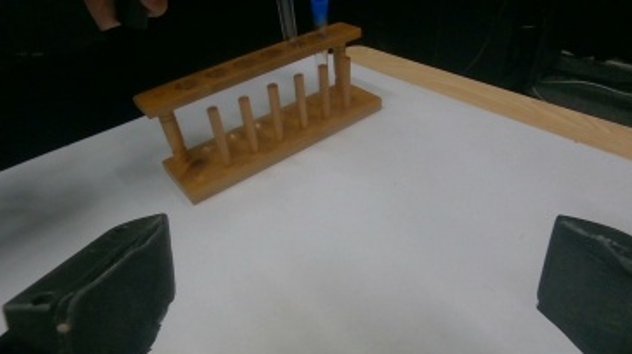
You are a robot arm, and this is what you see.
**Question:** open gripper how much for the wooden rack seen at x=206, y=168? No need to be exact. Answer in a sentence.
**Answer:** From the image, the width of the wooden rack seen at x=206, y=168 is estimated at 105 mm.

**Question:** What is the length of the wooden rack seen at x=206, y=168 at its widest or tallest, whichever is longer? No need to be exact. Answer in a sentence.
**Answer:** The true length of the wooden rack seen at x=206, y=168, not its pixel size, is 201 mm.

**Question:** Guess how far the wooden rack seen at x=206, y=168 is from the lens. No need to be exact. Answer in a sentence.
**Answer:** The estimated depth of the wooden rack seen at x=206, y=168 from the camera is 355 mm.

